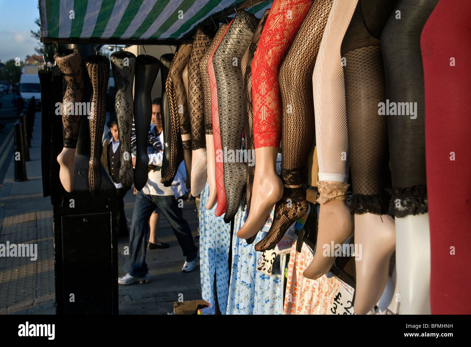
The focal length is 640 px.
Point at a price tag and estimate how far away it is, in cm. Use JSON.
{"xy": [341, 301], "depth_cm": 227.0}
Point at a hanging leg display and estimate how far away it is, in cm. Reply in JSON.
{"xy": [249, 109], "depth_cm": 201.3}
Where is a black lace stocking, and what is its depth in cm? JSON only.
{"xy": [232, 104], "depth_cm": 215.4}
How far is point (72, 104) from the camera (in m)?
2.828
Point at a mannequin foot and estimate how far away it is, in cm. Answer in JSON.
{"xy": [372, 258], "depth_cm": 163.9}
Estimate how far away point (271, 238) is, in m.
1.989
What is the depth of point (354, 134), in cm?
163.9
